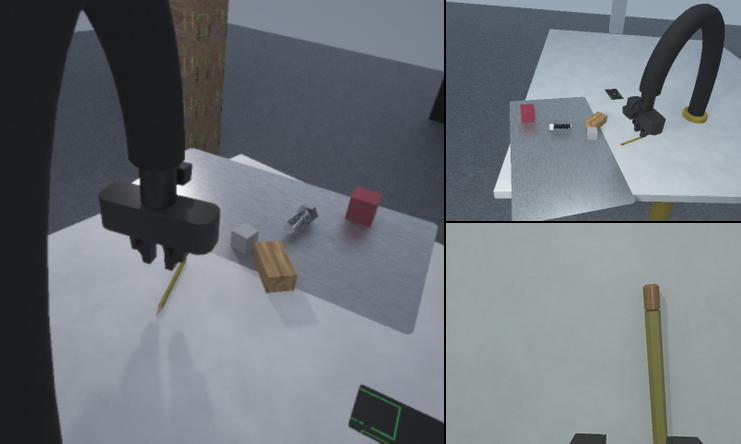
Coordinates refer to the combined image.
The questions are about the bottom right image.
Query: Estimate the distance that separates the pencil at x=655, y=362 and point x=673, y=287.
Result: 3.4 cm.
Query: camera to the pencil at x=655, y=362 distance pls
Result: 12.0 cm.
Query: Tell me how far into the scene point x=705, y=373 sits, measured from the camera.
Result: 12.6 cm.
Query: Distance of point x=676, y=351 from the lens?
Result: 12.5 cm.
